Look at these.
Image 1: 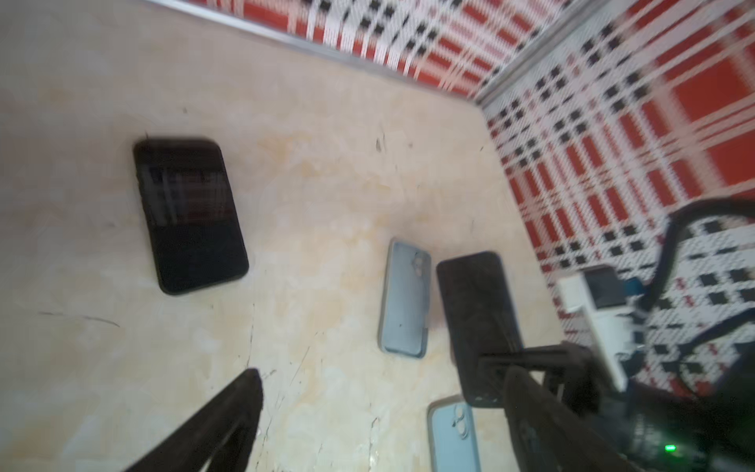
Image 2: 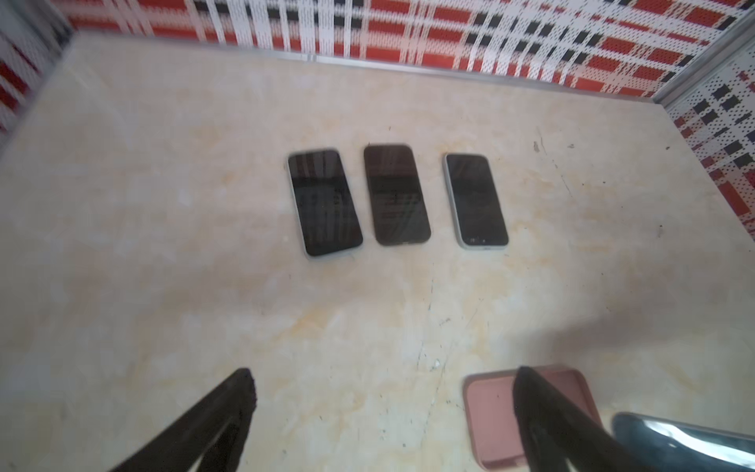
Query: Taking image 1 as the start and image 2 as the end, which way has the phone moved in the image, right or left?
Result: right
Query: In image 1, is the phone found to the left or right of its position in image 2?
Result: left
